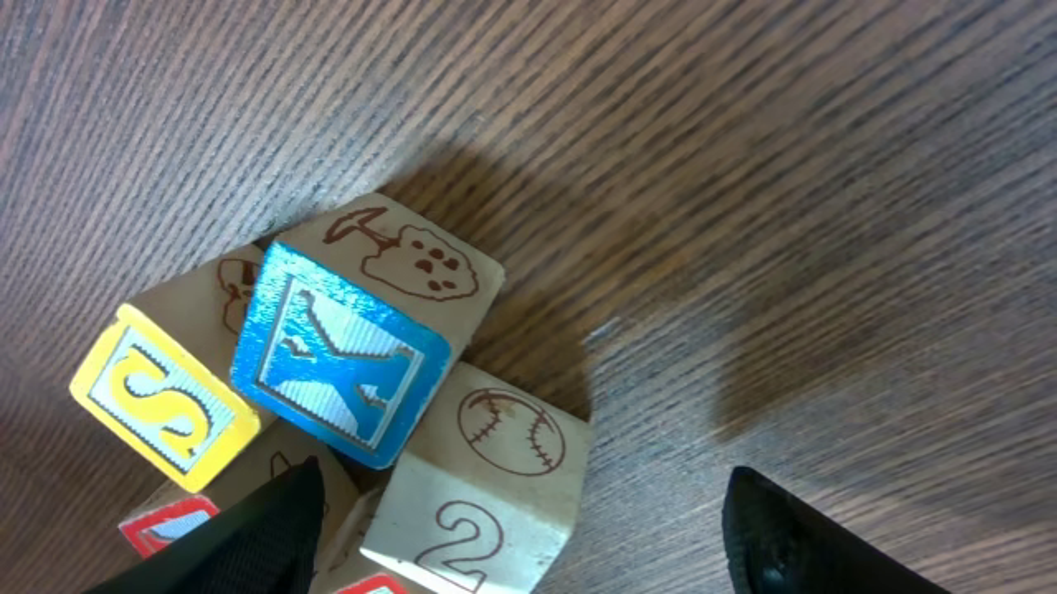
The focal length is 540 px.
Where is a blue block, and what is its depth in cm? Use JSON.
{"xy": [339, 363], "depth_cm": 7.9}
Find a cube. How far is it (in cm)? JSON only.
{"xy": [149, 385], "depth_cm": 9.1}
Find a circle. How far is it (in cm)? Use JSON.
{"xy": [507, 428], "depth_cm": 9.6}
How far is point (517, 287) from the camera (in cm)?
10.1
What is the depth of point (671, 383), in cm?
10.2
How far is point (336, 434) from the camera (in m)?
0.09
